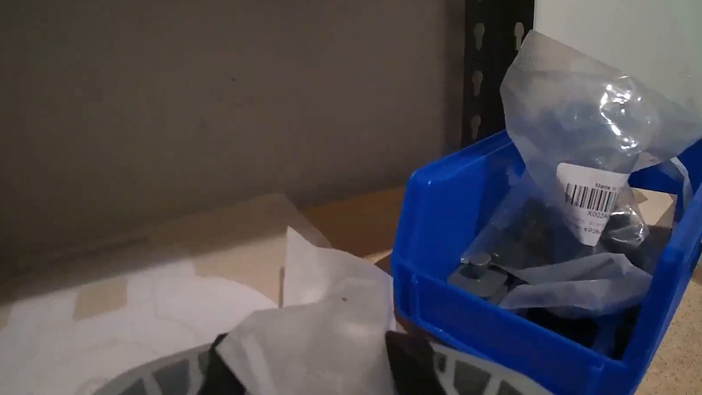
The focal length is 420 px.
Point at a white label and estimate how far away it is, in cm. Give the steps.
Position in the image: (592, 190)
Endpoints: (579, 241), (593, 168)
Size in the image = √((593 − 579)² + (241 − 168)²) = 74 px
Real size ≈ 3.0 cm
Distance from the camera = focal length × real size / size in the image = 420 × 3.0 / 74 = 17.0 cm
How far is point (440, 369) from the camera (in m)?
0.096
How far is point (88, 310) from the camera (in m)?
0.165
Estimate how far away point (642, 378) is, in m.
0.151
